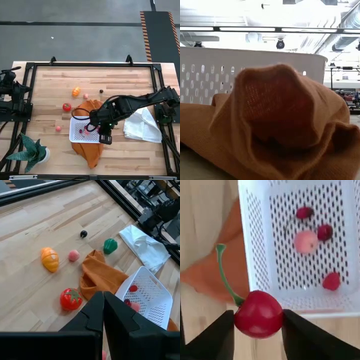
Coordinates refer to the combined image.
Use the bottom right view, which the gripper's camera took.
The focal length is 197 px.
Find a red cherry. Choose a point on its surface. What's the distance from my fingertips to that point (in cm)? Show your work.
Where the fingertips would meet: pixel (261, 317), depth ≈ 10.9 cm
Red cherry: pixel (257, 314), depth ≈ 9.8 cm
Ahead = object depth − fingertip depth = 9.8 − 10.9 = -1.1 cm
Right of the fingertips ≈ -0.3 cm
Down from the fingertips ≈ -0.3 cm
Distance = √(ahead² + right² + down²) = √((-1.1)² + (-0.3)² + (-0.3)²) = 1.2 cm
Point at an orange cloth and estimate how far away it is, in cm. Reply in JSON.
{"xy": [206, 274], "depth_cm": 32.2}
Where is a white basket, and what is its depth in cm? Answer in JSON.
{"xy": [252, 247], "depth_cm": 25.8}
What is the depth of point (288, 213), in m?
0.301
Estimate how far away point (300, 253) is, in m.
0.302
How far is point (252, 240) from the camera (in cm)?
26.0
